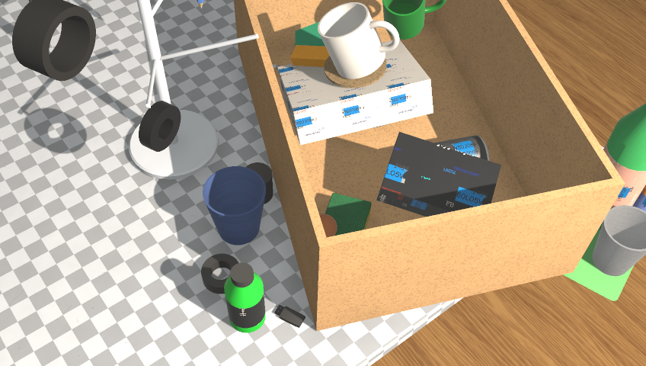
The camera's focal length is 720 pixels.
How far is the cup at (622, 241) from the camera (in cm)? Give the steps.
Physical size ≈ 10.7 cm
Edge pixels: (612, 275), (634, 207)
Size in the image = √((634 − 612)² + (275 − 207)²) = 71 px
Depth = focal length × physical size / size in the image = 720 × 10.7 / 71 = 108.5 cm
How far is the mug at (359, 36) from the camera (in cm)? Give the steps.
Physical size ≈ 9.9 cm
Edge pixels: (329, 52), (389, 22)
Size in the image = √((389 − 329)² + (52 − 22)²) = 67 px
Depth = focal length × physical size / size in the image = 720 × 9.9 / 67 = 106.4 cm
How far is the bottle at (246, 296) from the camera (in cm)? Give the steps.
Physical size ≈ 5.0 cm
Edge pixels: (226, 300), (264, 294)
Size in the image = √((264 − 226)² + (300 − 294)²) = 38 px
Depth = focal length × physical size / size in the image = 720 × 5.0 / 38 = 94.7 cm
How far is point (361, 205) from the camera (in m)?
1.108
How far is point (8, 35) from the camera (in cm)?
137.5
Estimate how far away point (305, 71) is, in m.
1.182
